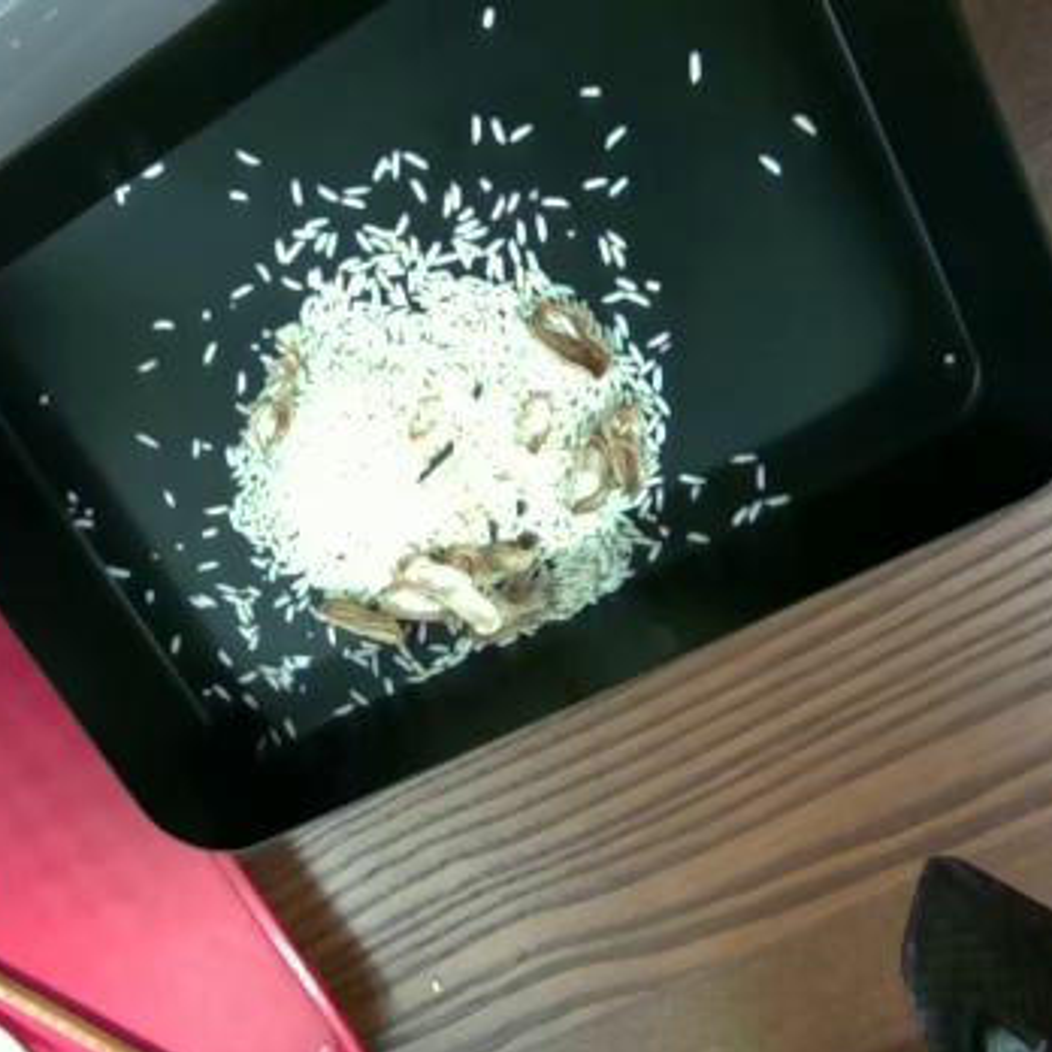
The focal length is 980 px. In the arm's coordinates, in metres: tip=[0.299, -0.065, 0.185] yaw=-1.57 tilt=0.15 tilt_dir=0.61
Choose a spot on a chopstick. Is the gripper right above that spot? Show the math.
Chopstick: at (25, 1008)
Spot straight below the gripper: (496, 465)
Gap right in the picture ≈ -0.167 m
Gap up in the picture ≈ -0.210 m
Picture right, in the arm's axes = (cos(yaw), sin(yaw)) = (cos(-1.57), sin(-1.57)) = (0.001, -1.000)
Picture up, in the arm's axes = (-sin(yaw), cos(yaw)) = (1.000, 0.001)
Move = gap right × picture right + gap up × picture up = -0.167 × (0.001, -1.000) + (-0.210) × (1.000, 0.001) = (-0.210, 0.167) m
Goal = tip + move = (0.299, -0.065) + (-0.210, 0.167) = (0.089, 0.102) m
Distance to move = √((-0.210)² + 0.167²) = 0.268 m
Lined up (within 0.02 m)? 0.268 ≥ 0.02, so no
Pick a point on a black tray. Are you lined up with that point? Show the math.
Black tray: at (878, 361)
Spot straight below the gripper: (496, 465)
Gap right in the picture ≈ 0.100 m
Gap up in the picture ≈ 0.031 m
Picture right, in the arm's axes = (cos(yaw), sin(yaw)) = (cos(-1.57), sin(-1.57)) = (0.001, -1.000)
Picture up, in the arm's axes = (-sin(yaw), cos(yaw)) = (1.000, 0.001)
Move = gap right × picture right + gap up × picture up = 0.100 × (0.001, -1.000) + 0.031 × (1.000, 0.001) = (0.031, -0.100) m
Goal = tip + move = (0.299, -0.065) + (0.031, -0.100) = (0.330, -0.165) m
Distance to move = √(0.031² + (-0.100)²) = 0.105 m
Lined up (within 0.02 m)? 0.105 ≥ 0.02, so no
